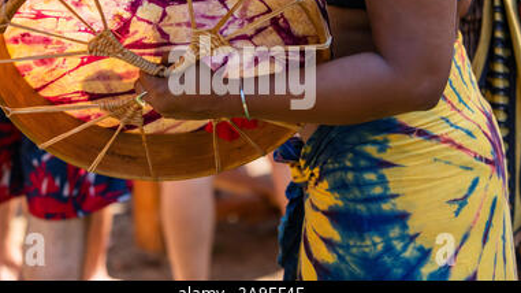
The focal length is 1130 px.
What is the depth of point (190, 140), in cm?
161.4
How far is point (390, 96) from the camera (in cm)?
131.7
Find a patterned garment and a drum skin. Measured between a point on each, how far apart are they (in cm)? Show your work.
Patterned garment: at (404, 195), depth ≈ 144.1 cm
Drum skin: at (148, 21), depth ≈ 151.7 cm
Difference across the image ≈ 40.3 cm
Depth difference = 151.7 - 144.1 = 7.6 cm
Distance = sqrt(difference across the image^2 + depth difference^2) = sqrt(40.3^2 + 7.6^2) = 41.0 cm
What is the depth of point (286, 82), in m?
1.346
